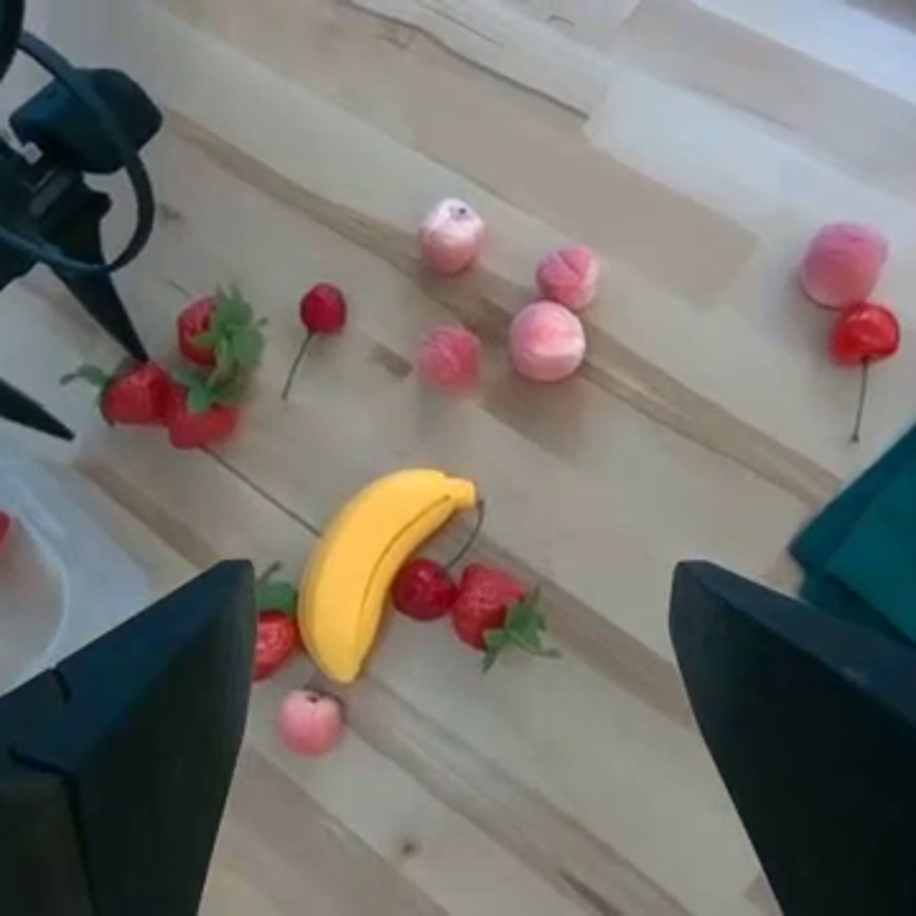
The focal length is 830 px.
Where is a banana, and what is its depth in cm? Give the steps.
Location: (408, 499)
Opposite edges: (308, 650), (432, 470)
Size in pixels = sqrt((432 - 308)**2 + (650 - 470)**2) = 219 px
Real size ~ 8.8 cm
Depth = focal length * real size / size in pixels = 830 * 8.8 / 219 = 33.4 cm
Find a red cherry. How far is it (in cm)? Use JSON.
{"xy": [866, 321], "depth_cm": 32.7}
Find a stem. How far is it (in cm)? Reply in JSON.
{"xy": [471, 538], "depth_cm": 35.5}
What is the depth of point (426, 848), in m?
0.331
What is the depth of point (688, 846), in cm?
31.5
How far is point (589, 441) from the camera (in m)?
0.355
